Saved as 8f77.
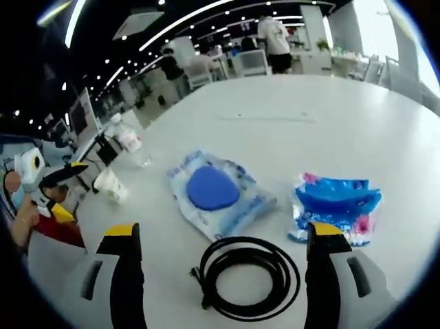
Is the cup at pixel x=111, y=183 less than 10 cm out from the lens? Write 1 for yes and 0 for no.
0
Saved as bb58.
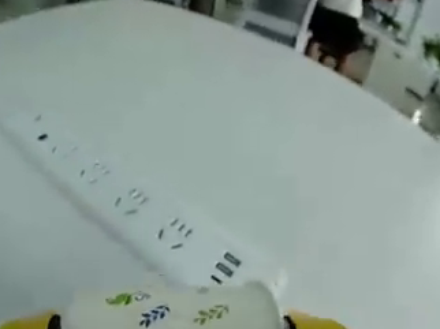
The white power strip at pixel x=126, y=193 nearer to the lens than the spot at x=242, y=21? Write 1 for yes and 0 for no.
1
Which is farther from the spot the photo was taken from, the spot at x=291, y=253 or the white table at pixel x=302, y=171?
The white table at pixel x=302, y=171
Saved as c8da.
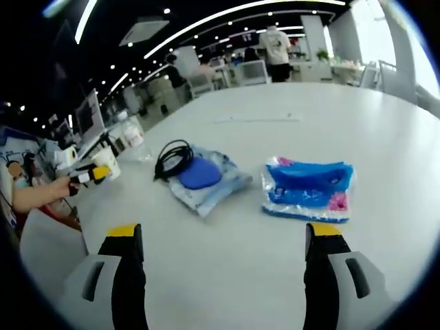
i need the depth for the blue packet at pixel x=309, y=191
Roughly 17.8 cm
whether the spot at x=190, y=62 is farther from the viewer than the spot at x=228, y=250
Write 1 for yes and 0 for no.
1
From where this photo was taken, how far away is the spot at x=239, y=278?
Roughly 12.7 cm
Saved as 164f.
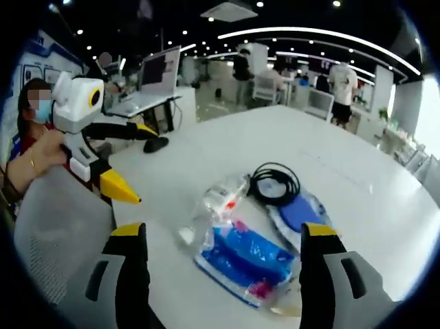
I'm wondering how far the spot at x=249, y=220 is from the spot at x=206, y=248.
Roughly 10.2 cm
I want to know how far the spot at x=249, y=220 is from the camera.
Roughly 25.5 cm
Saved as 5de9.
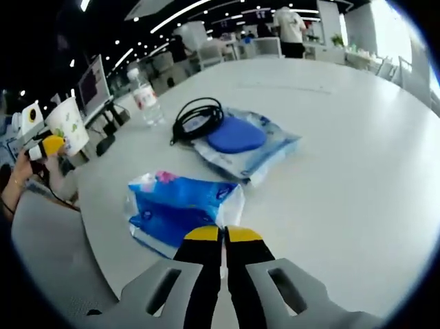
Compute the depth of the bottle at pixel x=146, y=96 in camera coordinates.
Roughly 31.1 cm
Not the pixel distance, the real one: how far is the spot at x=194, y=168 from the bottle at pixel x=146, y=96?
Roughly 25.9 cm
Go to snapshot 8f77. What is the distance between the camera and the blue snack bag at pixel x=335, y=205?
Roughly 13.9 cm
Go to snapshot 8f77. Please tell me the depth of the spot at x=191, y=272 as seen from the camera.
Roughly 14.6 cm
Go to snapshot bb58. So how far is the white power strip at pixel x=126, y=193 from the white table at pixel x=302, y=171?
Roughly 17.4 cm
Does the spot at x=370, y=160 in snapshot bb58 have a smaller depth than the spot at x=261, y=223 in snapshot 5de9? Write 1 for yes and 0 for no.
0
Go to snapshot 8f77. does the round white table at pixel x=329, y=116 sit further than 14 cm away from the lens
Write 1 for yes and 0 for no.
1
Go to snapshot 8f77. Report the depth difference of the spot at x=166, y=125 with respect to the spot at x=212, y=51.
Roughly -217.0 cm
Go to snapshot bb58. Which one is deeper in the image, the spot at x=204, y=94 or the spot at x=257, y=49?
The spot at x=257, y=49
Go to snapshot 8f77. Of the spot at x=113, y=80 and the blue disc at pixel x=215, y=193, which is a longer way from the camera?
The spot at x=113, y=80
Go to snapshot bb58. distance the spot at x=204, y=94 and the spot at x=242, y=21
Roughly 185.7 cm
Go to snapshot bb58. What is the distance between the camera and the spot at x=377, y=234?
Roughly 25.0 cm
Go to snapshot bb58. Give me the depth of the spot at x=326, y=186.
Roughly 28.1 cm
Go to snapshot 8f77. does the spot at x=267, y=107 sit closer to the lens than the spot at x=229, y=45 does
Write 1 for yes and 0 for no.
1
